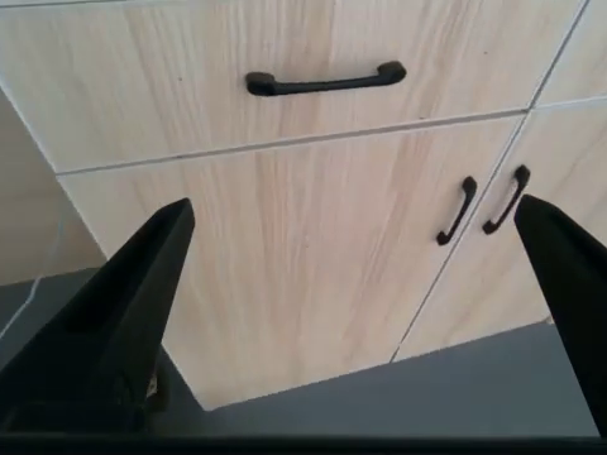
The actual distance between point (x=23, y=245) and point (x=86, y=243) is close to 15cm.
The scene depth at point (x=23, y=245) is 115cm.
The depth of point (x=189, y=191) is 36cm.
